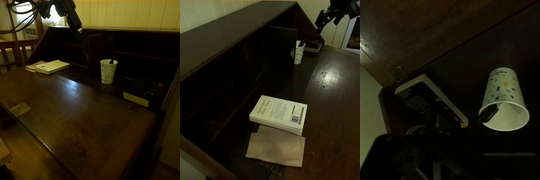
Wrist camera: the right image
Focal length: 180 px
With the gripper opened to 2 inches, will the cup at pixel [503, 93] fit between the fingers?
no
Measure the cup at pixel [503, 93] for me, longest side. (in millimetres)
124
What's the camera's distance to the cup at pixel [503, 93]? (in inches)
12.8
